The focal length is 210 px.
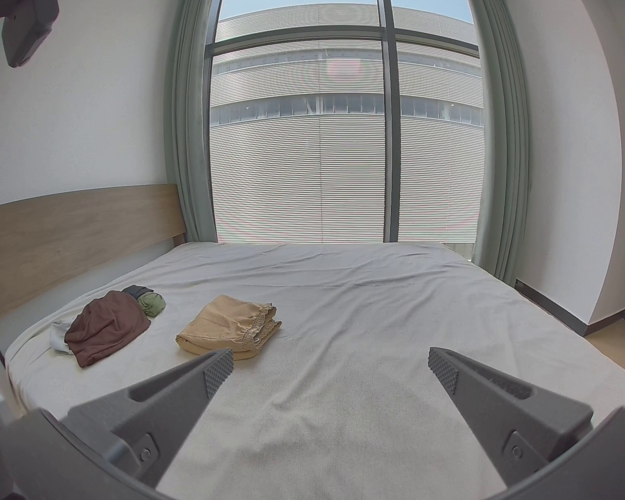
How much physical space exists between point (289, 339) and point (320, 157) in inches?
51.59

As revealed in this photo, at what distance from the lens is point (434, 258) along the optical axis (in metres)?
1.079

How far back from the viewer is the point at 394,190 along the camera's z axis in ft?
4.508

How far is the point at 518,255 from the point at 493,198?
0.530 metres

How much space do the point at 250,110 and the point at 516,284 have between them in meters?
2.558

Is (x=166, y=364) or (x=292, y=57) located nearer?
(x=166, y=364)

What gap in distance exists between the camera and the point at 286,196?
1.563 metres

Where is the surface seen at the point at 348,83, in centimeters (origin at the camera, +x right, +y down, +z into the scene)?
(24.8, -123.9, 130.1)

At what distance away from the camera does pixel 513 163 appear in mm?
1054

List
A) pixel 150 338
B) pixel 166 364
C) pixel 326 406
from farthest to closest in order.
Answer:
pixel 150 338
pixel 166 364
pixel 326 406

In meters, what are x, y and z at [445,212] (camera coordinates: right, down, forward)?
(0.989, -0.278, 1.373)

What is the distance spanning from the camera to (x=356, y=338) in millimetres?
534

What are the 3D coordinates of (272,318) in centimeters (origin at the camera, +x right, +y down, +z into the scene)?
(-12.1, 20.1, 60.5)

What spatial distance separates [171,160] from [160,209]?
0.417 metres

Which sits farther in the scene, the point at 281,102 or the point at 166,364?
the point at 281,102

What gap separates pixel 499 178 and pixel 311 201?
55.93 inches

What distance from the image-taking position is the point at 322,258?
3.830ft

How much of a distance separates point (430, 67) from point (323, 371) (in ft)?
6.510

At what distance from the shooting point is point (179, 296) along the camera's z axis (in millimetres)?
777

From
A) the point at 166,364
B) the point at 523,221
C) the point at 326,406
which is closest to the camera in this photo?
the point at 326,406

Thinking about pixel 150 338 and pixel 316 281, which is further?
pixel 316 281

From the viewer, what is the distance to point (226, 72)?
133.9 centimetres

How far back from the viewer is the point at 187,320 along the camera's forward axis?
631mm
